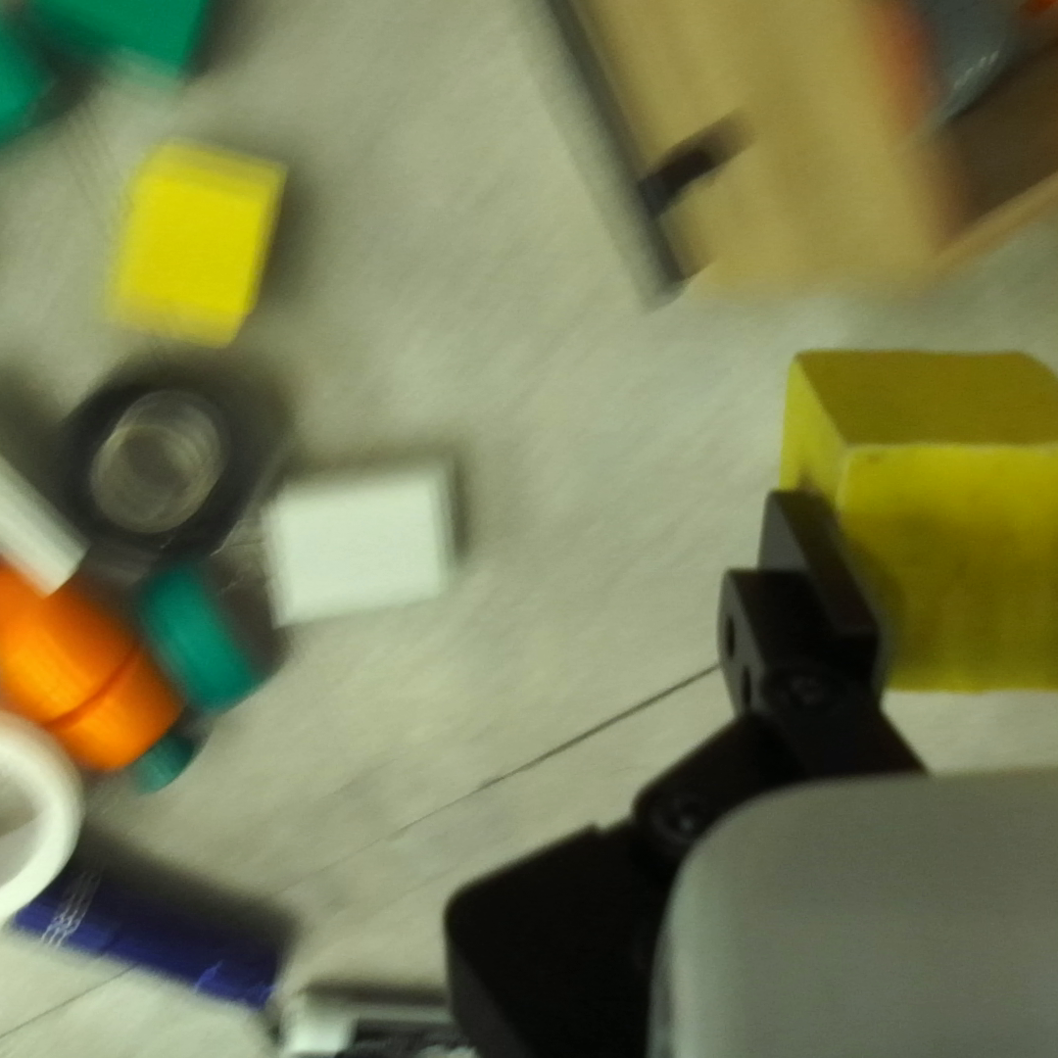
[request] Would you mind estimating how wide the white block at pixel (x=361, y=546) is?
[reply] Around 6.1cm.
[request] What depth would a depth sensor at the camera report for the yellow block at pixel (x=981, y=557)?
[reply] Around 14.7cm.
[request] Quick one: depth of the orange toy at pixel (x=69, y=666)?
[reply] Around 30.5cm.
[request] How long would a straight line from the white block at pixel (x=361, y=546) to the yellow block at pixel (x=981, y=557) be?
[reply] Around 21.4cm.
